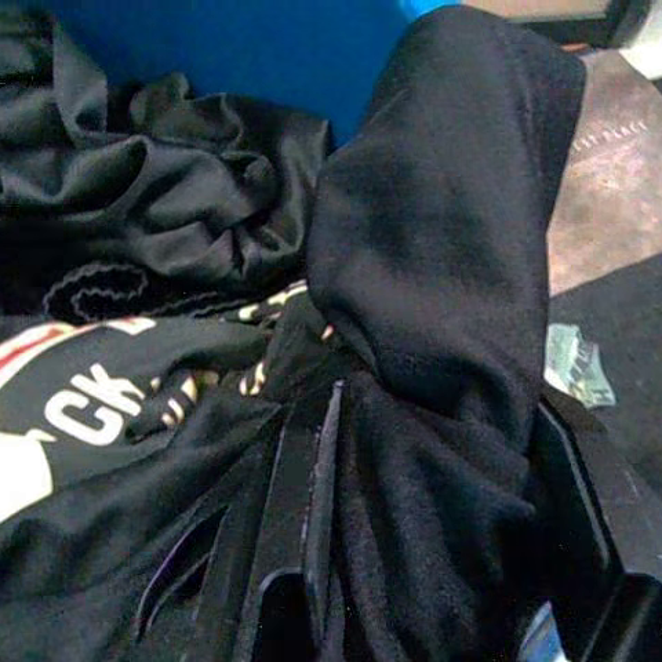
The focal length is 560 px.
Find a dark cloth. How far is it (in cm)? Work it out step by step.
Pixel: (435, 206)
Edges: (336, 327), (542, 346)
Span in pixels = √((542 - 336)² + (346 - 327)²) = 207 px
Actual span ≈ 3.7 cm
Depth = focal length · actual span / span in pixels = 560 · 3.7 / 207 = 10.0 cm
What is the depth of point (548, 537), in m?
0.082
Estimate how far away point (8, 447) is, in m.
0.131
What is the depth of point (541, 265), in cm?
9.7
